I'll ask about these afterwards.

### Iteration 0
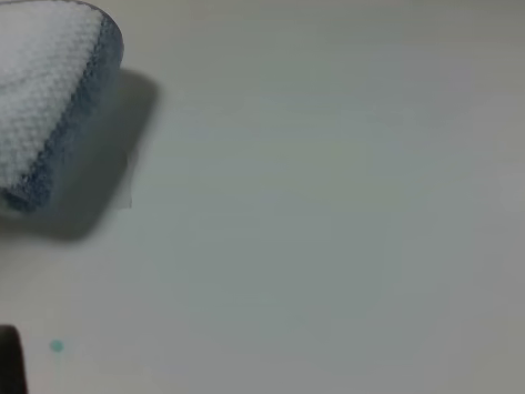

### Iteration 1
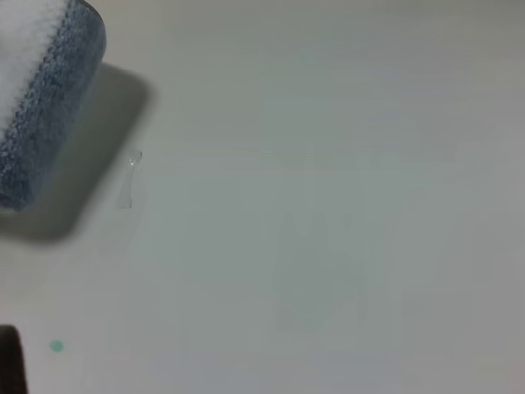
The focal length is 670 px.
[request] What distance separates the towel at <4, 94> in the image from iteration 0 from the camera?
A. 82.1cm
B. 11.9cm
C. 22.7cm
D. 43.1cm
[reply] D. 43.1cm
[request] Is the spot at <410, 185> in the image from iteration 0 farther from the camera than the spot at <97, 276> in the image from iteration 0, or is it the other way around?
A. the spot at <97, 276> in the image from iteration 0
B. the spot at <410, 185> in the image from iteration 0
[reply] B. the spot at <410, 185> in the image from iteration 0
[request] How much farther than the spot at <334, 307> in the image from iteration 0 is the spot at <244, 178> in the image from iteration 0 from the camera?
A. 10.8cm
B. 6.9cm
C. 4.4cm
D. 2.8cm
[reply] B. 6.9cm
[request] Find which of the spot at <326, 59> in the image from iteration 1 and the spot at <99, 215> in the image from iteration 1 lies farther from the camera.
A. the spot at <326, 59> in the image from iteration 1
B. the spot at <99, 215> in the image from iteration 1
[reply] A. the spot at <326, 59> in the image from iteration 1
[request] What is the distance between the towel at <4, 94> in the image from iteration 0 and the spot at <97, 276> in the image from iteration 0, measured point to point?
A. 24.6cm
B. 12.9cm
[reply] B. 12.9cm
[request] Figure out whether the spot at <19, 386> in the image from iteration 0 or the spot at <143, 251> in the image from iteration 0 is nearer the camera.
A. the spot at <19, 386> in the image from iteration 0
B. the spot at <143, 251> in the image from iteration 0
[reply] A. the spot at <19, 386> in the image from iteration 0
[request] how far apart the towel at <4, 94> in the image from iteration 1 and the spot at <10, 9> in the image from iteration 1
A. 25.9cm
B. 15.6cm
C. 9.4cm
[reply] C. 9.4cm
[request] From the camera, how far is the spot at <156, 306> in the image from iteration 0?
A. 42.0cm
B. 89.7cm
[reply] A. 42.0cm
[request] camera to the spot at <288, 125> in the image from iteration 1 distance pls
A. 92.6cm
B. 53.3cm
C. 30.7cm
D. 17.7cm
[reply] B. 53.3cm
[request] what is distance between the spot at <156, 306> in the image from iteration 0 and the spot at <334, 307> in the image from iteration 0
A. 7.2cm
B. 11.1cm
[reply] B. 11.1cm
